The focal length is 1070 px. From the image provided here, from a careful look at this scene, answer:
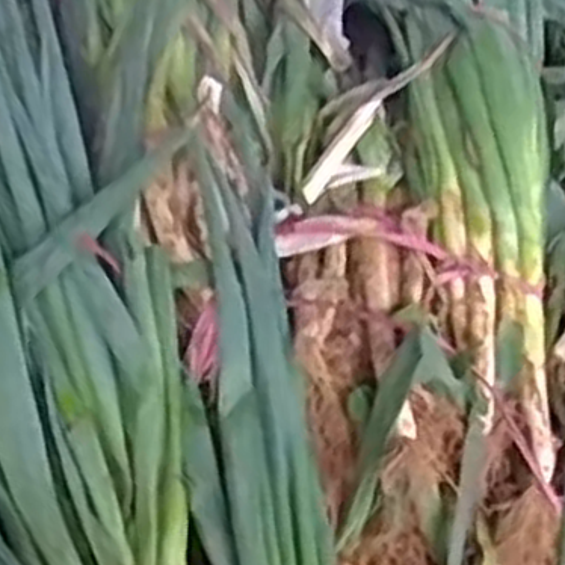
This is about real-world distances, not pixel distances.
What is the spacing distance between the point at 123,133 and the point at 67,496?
1.334 feet

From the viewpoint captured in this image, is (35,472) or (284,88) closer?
(35,472)

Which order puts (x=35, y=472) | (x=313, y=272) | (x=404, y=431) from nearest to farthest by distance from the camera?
1. (x=35, y=472)
2. (x=404, y=431)
3. (x=313, y=272)

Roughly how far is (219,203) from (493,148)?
0.350 meters

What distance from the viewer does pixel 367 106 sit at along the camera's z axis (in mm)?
1329

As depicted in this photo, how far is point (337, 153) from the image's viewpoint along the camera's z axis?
130.1cm

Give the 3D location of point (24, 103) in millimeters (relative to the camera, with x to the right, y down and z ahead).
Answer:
(-250, -171, 1073)

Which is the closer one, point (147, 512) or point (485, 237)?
point (147, 512)

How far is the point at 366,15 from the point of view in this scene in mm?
1422

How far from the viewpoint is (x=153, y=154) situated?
43.95 inches

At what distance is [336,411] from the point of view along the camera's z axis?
1.032m

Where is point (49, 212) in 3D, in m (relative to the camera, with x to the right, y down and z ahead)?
(-0.213, -0.062, 0.995)

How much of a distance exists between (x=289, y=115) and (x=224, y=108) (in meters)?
0.128

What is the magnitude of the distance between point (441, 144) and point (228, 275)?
361 mm

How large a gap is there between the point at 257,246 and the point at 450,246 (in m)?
0.266

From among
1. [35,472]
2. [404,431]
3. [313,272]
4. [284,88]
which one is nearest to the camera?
[35,472]

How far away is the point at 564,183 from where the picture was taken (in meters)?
1.340

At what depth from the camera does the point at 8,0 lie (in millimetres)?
1137

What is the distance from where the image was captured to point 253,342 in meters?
1.011

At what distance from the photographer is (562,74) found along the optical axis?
143.8 cm

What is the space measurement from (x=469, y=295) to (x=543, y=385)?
0.420 feet

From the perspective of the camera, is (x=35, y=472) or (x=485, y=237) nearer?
(x=35, y=472)

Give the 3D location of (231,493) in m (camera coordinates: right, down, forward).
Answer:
(-0.046, 0.190, 0.955)
